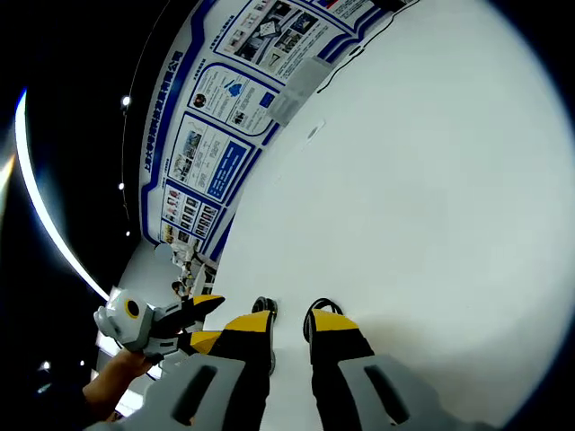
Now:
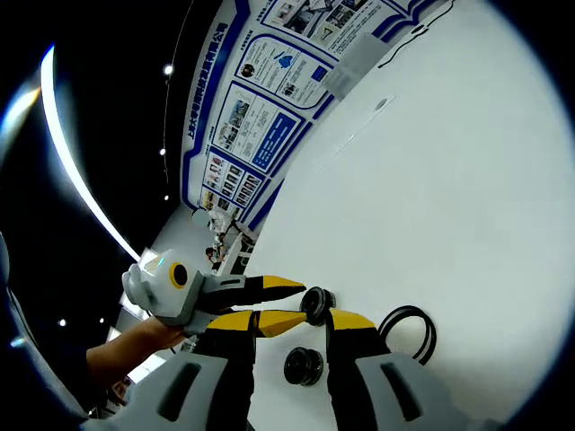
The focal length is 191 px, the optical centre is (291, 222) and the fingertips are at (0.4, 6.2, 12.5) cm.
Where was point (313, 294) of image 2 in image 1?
[259, 304]
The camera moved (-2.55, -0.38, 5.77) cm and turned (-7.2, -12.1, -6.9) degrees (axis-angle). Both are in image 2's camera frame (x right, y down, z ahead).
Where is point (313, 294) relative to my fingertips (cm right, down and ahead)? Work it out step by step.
Match in image 1: (259, 304)
Lens distortion: too large to triangulate
Depth ≈ 19.4 cm
Right of the camera ≈ 2.4 cm
Down from the camera ≈ 7.8 cm
Offset = (right, down, depth) - fingertips = (2.4, 7.8, 19.4) - (0.4, 6.2, 12.5) = (2.0, 1.6, 6.9) cm
Between the fingers? no
